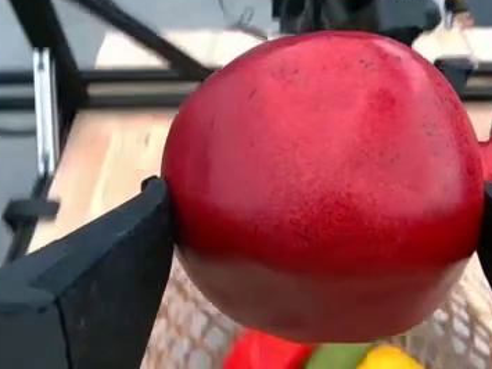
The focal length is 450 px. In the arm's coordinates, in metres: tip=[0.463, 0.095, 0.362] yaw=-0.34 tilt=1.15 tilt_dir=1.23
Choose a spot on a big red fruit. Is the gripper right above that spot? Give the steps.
Big red fruit: at (324, 172)
Where the gripper would land: (329, 198)
Gap right in the image ≈ -0.004 m
Gap up in the image ≈ -0.011 m (measured parallel to the ground, though from here the point appears above the landing spot)
Image right, in the arm's axes = (cos(yaw), sin(yaw)) = (cos(-0.34), sin(-0.34)) = (0.943, -0.333)
Image up, in the arm's axes = (-sin(yaw), cos(yaw)) = (0.333, 0.943)
Move = gap right · image right + gap up · image up = -0.004 · (0.943, -0.333) + (-0.011) · (0.333, 0.943) = (-0.007, -0.009) m
Target = tip + move = (0.463, 0.095) + (-0.007, -0.009) = (0.456, 0.086) m
Length of the move = √((-0.007)² + (-0.009)²) = 0.011 m
Lined up (within 0.02 m)? 0.011 < 0.02, so yes
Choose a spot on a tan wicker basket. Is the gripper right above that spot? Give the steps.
Tan wicker basket: at (453, 341)
Where the gripper would land: (329, 198)
Gap right in the image ≈ 0.141 m
Gap up in the image ≈ 0.082 m (measured parallel to the ground, though from here the point appears below the landing spot)
Image right, in the arm's axes = (cos(yaw), sin(yaw)) = (cos(-0.34), sin(-0.34)) = (0.943, -0.333)
Image up, in the arm's axes = (-sin(yaw), cos(yaw)) = (0.333, 0.943)
Move = gap right · image right + gap up · image up = 0.141 · (0.943, -0.333) + 0.082 · (0.333, 0.943) = (0.160, 0.030) m
Target = tip + move = (0.463, 0.095) + (0.160, 0.030) = (0.623, 0.125) m
Length of the move = √(0.160² + 0.030²) = 0.163 m
Lined up (within 0.02 m)? 0.163 ≥ 0.02, so no
